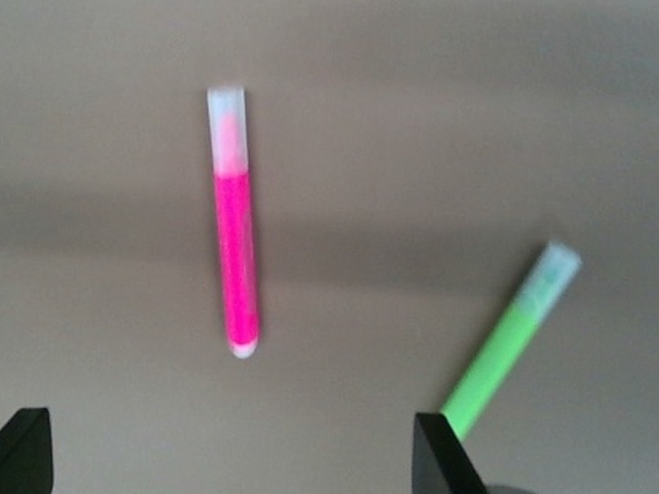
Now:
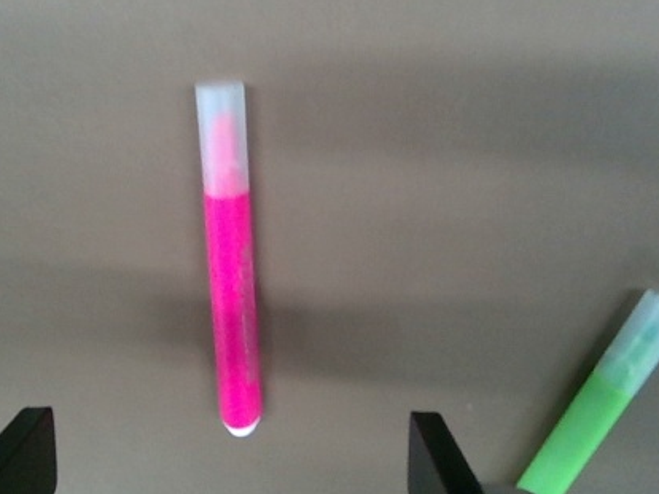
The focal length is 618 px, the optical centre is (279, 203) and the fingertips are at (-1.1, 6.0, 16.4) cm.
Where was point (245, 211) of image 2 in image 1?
[246, 183]
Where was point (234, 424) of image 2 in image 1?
[237, 350]
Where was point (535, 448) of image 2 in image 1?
[465, 366]
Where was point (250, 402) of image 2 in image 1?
[250, 331]
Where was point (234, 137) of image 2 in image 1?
[237, 131]
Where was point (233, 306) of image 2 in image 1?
[237, 261]
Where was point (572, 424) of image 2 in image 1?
[493, 345]
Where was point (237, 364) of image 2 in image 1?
[240, 303]
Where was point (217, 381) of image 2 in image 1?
[223, 317]
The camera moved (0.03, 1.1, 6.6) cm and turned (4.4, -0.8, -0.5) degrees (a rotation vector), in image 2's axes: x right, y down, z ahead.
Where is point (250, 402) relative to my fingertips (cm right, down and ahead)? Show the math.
Match in image 1: (250, 331)
Lens distortion: small
Without the rotation = (250, 331) rotated by (-4.4, 0.8, 0.5) degrees = (257, 381)
Parallax in y = 381 - 402 = -21 px
Pixels from centre = 381 - 203 = 178 px
Depth = (focal length * move down - pixels from centre * move ahead) / parallax = (618 * 1.1 - 178 * 6.6) / (-21) = (679.8 - 1174.8) / (-21) = -495 / (-21) = 23.6 cm
Right of the camera = (x - centre x) * depth / focal length = (250 - 279) * 23.6 / 618 = -1.1 cm
Down from the camera = (y - centre y) * depth / focal length = (402 - 203) * 23.6 / 618 = 7.6 cm
From the fingertips = (right, down, depth) - fingertips = (-1.1, 7.6, 23.6) - (-1.1, 6.0, 16.4) = (0.0, 1.6, 7.2) cm
Would the fingertips close on that exact spot? no
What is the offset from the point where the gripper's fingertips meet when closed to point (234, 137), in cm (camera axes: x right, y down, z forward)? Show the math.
Match in image 1: (237, 131)
Lens distortion: small
Without the rotation = (237, 131) rotated by (-4.4, 0.8, 0.5) degrees = (246, 178)
Parallax in y = 178 - 137 = 41 px
Pixels from centre = 178 - 203 = -25 px
Depth = (focal length * move down - pixels from centre * move ahead) / parallax = (618 * 1.1 - (-25) * 6.6) / 41 = (679.8 - (-165)) / 41 = 844.8 / 41 = 20.6 cm
Right of the camera = (x - centre x) * depth / focal length = (234 - 279) * 20.6 / 618 = -1.5 cm
Down from the camera = (y - centre y) * depth / focal length = (137 - 203) * 20.6 / 618 = -2.2 cm
From the fingertips = (right, down, depth) - fingertips = (-1.5, -2.2, 20.6) - (-1.1, 6.0, 16.4) = (-0.4, -8.2, 4.2) cm
Would the fingertips close on that exact spot? no
